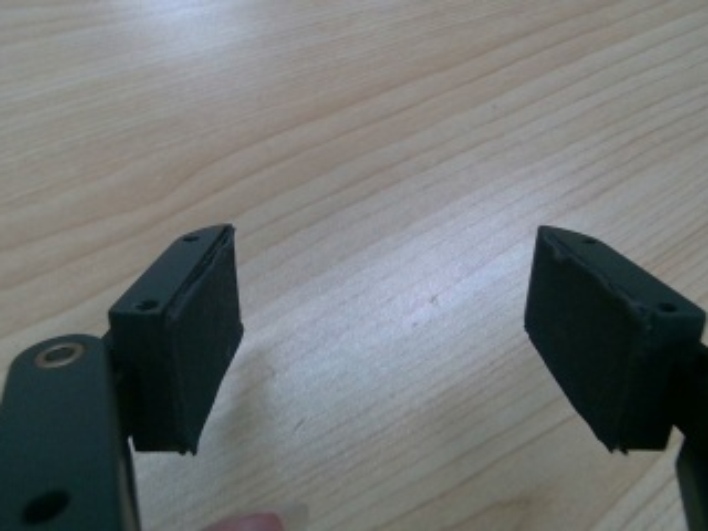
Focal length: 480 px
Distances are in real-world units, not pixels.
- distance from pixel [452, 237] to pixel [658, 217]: 2.8in
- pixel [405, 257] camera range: 5.6in
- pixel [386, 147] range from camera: 6.4in
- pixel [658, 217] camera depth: 6.2in
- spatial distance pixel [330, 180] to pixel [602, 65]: 5.0in
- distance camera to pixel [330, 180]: 6.1in
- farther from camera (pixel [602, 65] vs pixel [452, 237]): pixel [602, 65]
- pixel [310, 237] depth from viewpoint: 5.7in
